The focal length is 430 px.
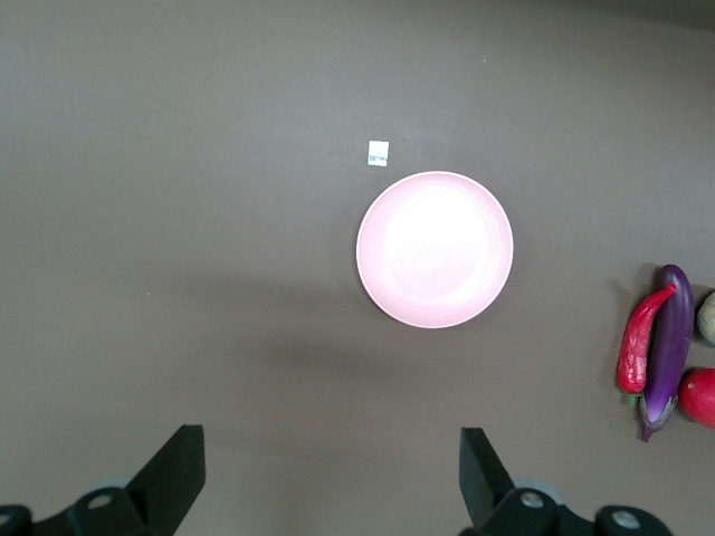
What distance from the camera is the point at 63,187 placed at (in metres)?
0.54

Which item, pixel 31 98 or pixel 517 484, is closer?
pixel 31 98

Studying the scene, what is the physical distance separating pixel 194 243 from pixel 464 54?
41.6 cm

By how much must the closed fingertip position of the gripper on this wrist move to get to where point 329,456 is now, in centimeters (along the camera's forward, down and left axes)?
(44.3, 19.6, 3.5)

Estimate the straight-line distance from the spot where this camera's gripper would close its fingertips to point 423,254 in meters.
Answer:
0.42

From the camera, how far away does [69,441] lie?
595 millimetres

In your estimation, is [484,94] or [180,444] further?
[484,94]

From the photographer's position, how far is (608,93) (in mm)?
544

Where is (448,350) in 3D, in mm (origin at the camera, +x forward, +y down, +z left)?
(589, 105, -119)

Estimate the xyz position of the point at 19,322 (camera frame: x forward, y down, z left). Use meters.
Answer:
(0.568, 0.065, 0.452)

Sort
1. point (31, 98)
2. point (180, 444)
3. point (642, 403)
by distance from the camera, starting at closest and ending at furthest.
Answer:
point (180, 444) → point (31, 98) → point (642, 403)

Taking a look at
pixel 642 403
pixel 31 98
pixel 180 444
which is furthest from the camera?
pixel 642 403

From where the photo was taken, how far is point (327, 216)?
55.8 centimetres

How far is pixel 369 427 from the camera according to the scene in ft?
1.98

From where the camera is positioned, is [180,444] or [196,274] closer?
[180,444]

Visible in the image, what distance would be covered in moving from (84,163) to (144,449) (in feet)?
1.28

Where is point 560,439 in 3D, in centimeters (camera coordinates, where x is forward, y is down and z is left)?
(61.3, 23.8, -28.4)

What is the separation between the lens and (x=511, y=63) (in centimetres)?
53.6

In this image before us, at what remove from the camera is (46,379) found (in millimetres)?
581

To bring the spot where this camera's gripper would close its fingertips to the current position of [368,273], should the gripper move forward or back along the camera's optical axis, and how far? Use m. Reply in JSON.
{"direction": "forward", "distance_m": 0.391}

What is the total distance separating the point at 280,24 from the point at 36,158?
349 mm

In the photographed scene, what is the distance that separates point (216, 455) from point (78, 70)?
528 millimetres

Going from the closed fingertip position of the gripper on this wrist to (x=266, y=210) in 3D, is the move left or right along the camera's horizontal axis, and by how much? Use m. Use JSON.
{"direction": "left", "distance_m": 0.111}

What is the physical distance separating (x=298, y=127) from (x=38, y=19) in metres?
0.33

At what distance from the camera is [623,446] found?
0.62 m

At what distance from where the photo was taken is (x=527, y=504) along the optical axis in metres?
0.10

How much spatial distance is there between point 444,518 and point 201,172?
588mm
